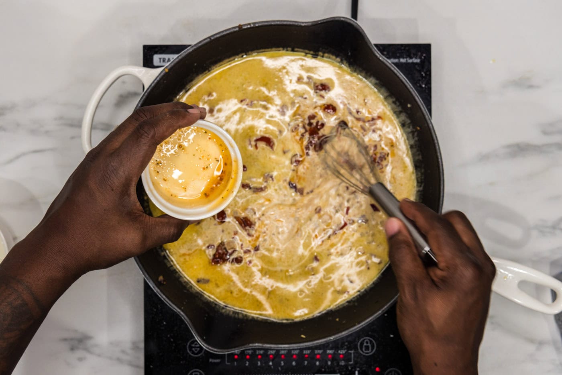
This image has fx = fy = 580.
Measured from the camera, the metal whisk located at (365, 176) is 51.6 cm away.
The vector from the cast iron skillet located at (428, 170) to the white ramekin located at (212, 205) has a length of 19.2 cm.
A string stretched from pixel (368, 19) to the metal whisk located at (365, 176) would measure 15.1 cm.
